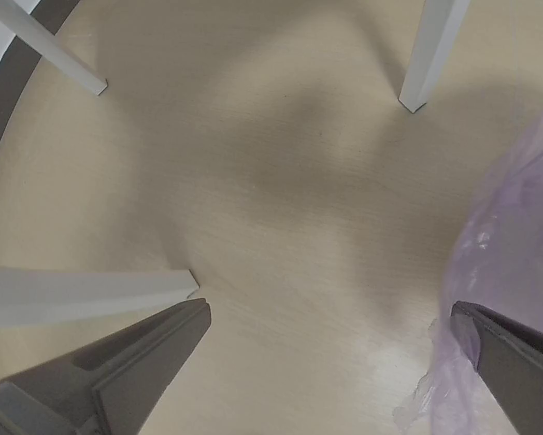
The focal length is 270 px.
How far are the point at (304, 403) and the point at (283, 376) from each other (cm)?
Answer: roughly 3.7 cm
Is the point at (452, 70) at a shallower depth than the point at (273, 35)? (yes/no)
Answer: yes
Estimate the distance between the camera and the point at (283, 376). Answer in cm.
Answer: roughly 26.6 cm
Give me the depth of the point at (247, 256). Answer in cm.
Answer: roughly 29.2 cm
